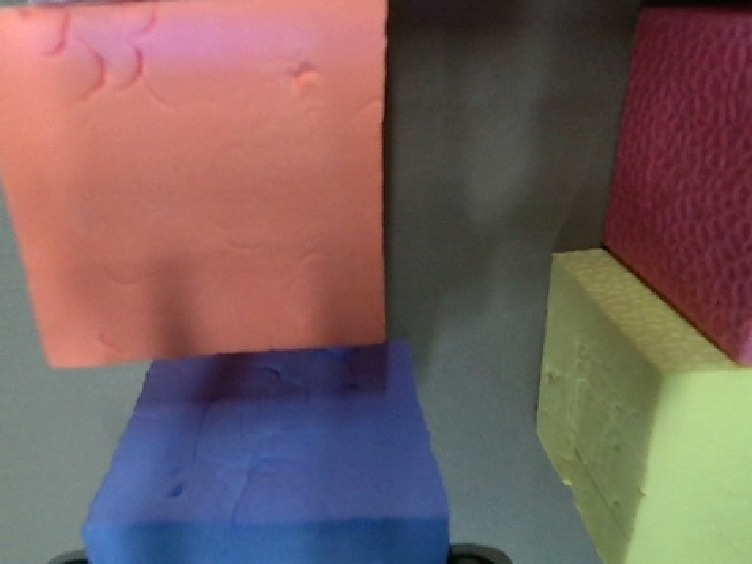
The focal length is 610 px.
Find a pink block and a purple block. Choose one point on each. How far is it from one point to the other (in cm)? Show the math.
Pink block: at (719, 207), depth ≈ 11.7 cm
Purple block: at (272, 496), depth ≈ 10.2 cm
Offset across the image ≈ 9.9 cm
Depth offset = 11.7 - 10.2 = 1.5 cm
Distance = sqrt(offset across the image^2 + depth offset^2) = sqrt(9.9^2 + 1.5^2) = 10.0 cm
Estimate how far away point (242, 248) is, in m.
0.099
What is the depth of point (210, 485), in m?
0.104
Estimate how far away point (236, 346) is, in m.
0.107
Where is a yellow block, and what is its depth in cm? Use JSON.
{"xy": [691, 454], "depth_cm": 12.3}
